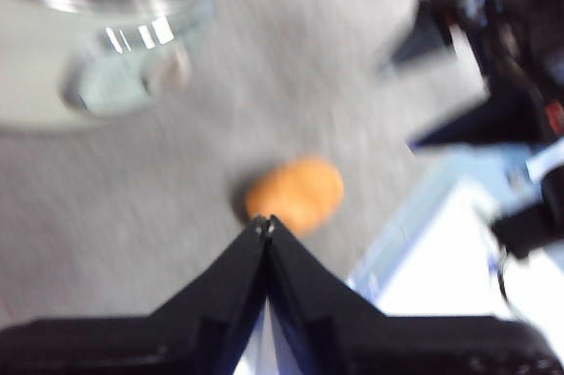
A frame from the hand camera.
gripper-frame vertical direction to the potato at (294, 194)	down
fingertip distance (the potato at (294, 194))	234 mm
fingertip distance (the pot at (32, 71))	187 mm
